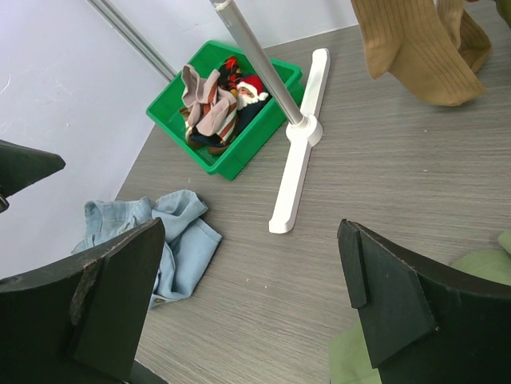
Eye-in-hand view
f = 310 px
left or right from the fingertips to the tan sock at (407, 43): right
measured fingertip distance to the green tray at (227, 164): 0.411 metres
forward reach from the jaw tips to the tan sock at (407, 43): 0.267 metres
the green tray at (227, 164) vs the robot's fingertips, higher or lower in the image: higher
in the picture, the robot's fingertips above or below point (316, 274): above
